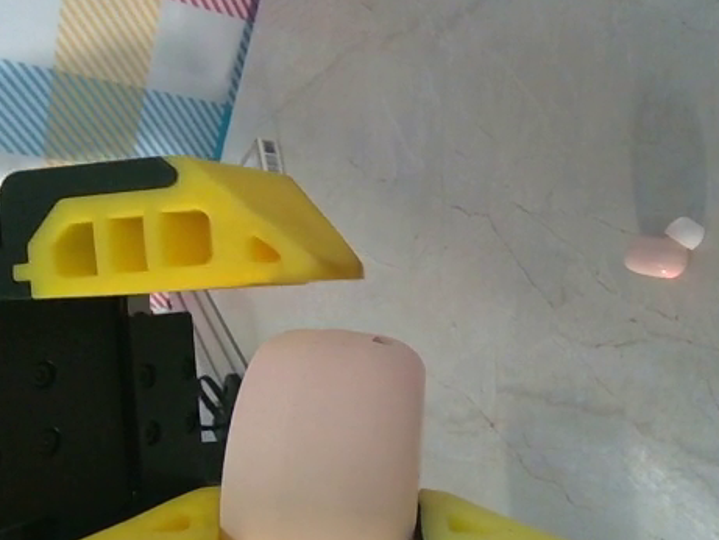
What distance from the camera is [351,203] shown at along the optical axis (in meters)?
0.418

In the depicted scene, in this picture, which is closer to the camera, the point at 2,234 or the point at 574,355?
the point at 2,234

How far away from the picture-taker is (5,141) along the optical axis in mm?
564

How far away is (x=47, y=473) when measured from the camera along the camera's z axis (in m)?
0.136

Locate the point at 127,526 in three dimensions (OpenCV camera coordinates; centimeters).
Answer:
(-3.0, 3.3, 7.4)

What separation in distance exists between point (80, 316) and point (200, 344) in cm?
50.8

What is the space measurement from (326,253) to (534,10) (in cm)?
24.0

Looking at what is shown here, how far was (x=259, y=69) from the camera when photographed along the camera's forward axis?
55.8 centimetres

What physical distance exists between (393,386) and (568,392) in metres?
0.209

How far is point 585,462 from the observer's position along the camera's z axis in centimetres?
25.9

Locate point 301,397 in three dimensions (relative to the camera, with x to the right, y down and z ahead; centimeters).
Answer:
(-0.8, 1.7, 8.0)

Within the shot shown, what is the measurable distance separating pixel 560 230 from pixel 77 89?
1.612ft

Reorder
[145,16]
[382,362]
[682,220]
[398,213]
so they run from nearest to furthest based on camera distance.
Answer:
1. [382,362]
2. [682,220]
3. [398,213]
4. [145,16]

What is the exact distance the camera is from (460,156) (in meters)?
0.334

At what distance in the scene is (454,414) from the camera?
324mm

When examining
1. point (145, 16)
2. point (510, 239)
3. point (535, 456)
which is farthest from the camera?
point (145, 16)

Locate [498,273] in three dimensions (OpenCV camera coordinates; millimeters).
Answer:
(68, 2, 307)

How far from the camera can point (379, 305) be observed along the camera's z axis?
0.385 metres

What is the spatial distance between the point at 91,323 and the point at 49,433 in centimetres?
2.9

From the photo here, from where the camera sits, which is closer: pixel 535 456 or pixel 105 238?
pixel 105 238

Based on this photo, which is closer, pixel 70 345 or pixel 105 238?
pixel 105 238

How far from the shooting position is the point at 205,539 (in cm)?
7.2

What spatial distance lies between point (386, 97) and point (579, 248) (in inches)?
6.93
